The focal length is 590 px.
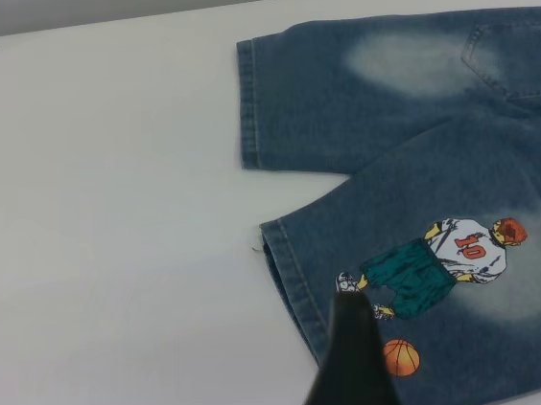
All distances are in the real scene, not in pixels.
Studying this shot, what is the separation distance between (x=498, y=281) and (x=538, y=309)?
36mm

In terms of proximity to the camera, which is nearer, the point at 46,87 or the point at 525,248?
the point at 525,248

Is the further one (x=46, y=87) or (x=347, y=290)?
(x=46, y=87)

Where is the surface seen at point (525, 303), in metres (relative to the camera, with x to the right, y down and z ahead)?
(0.198, 0.079, 0.462)

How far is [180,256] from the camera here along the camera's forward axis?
504 millimetres

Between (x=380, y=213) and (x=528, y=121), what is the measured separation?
18.2 cm

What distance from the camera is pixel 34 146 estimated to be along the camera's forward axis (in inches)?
23.04

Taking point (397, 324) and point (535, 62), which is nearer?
point (397, 324)

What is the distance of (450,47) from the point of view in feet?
2.11

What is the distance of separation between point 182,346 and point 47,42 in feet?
1.36

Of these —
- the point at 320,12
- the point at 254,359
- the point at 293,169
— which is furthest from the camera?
the point at 320,12

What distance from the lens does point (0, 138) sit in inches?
23.34

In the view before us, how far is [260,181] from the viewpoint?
1.806ft

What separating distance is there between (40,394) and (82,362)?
1.40 inches

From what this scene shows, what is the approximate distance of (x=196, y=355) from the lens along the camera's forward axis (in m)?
0.45

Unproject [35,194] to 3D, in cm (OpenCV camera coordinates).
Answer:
(-21.8, -0.7, 54.9)

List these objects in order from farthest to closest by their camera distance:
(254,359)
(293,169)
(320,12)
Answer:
(320,12) → (293,169) → (254,359)

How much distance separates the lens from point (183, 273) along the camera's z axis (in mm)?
494

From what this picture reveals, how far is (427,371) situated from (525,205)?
0.591 feet

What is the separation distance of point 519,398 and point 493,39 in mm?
396

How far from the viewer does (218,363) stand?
17.59 inches

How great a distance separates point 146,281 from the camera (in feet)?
1.61

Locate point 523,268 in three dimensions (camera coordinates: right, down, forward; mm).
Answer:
(205, 54, 480)
